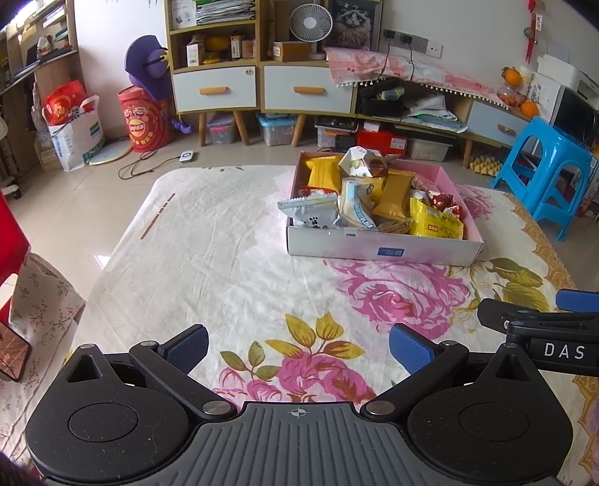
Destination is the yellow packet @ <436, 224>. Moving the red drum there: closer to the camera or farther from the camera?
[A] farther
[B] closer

[B]

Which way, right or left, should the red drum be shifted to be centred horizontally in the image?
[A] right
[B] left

[A]

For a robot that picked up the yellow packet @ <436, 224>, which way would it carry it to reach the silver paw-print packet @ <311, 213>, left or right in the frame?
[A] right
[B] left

[B]

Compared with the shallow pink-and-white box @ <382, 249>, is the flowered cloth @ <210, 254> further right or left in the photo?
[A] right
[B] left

[B]

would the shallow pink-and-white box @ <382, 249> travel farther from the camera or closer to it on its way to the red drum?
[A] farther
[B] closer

[A]

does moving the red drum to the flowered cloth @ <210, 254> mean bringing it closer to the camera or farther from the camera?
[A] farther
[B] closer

[B]

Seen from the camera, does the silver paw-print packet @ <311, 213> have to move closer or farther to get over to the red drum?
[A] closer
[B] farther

[B]

